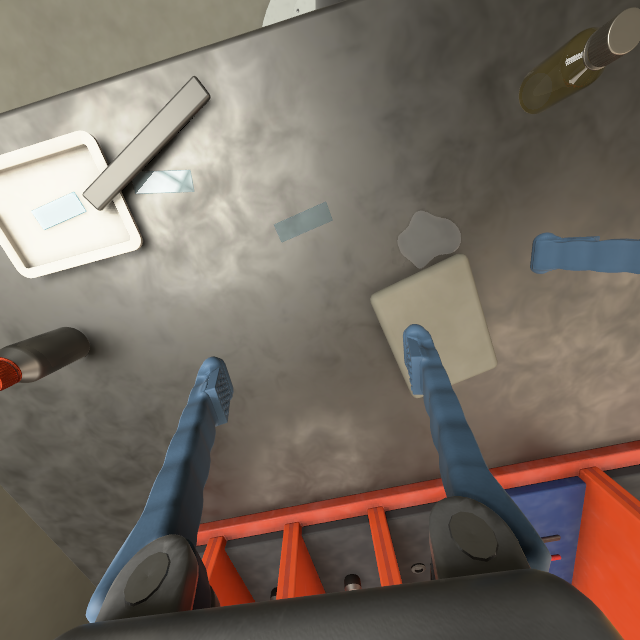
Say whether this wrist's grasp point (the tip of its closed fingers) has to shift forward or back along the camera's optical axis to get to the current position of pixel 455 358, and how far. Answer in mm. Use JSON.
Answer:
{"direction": "forward", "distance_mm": 237}

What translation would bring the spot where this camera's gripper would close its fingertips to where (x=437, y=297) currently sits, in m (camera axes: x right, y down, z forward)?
(0.188, -0.064, 0.202)

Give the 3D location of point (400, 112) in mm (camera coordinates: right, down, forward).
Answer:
(107, -277, 320)

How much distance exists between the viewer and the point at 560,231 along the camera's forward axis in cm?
37.1

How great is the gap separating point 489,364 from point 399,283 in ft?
0.722

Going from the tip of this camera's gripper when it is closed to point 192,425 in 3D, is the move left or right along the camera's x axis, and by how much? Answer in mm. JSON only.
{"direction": "left", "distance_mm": 56}

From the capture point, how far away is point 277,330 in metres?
0.417

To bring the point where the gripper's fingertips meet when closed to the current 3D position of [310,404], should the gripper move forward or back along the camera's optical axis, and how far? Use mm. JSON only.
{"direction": "forward", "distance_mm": 293}

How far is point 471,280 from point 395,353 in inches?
6.42

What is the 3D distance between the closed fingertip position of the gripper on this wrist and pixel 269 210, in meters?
0.274

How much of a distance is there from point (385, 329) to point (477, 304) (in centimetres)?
14.9

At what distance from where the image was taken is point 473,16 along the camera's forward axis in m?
0.291

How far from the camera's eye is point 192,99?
1.001ft

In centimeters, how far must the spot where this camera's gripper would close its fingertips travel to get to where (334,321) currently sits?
24.2

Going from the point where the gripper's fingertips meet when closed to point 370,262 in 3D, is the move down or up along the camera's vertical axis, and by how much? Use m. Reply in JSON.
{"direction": "up", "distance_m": 0.120}

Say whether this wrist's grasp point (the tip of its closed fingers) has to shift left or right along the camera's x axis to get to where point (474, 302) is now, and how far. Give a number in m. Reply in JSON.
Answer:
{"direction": "right", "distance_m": 0.248}

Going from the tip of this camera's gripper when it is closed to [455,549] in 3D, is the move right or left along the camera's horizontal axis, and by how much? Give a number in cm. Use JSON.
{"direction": "right", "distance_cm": 3.3}

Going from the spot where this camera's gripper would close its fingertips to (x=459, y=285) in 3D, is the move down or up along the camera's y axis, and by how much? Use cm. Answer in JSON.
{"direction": "up", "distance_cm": 8.2}

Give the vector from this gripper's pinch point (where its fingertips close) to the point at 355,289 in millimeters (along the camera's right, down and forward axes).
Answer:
(62, -79, 222)

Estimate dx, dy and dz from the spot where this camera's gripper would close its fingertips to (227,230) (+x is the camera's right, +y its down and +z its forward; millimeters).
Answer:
(-137, -165, 190)
